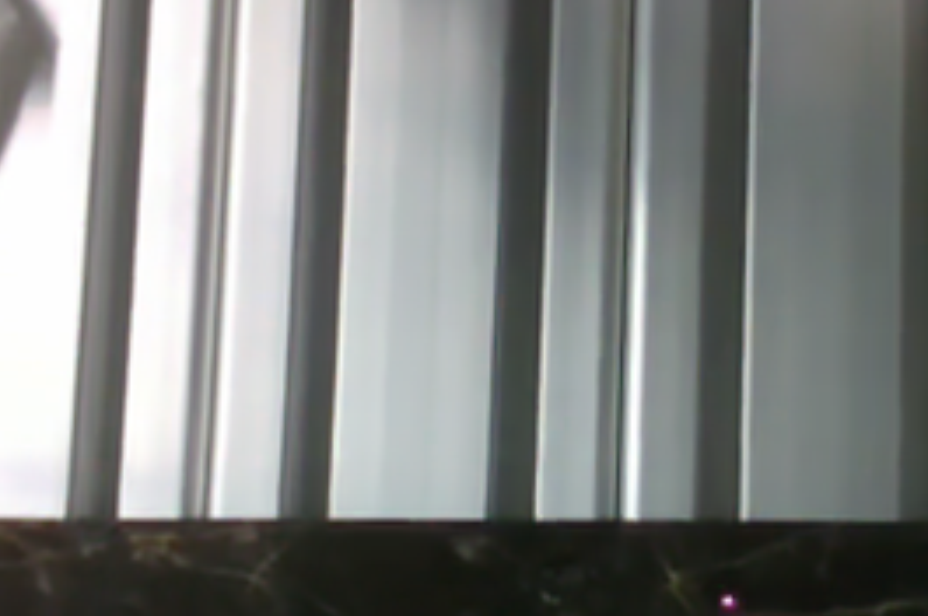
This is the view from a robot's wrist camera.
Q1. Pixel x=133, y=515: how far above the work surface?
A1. It's 0.0 centimeters up.

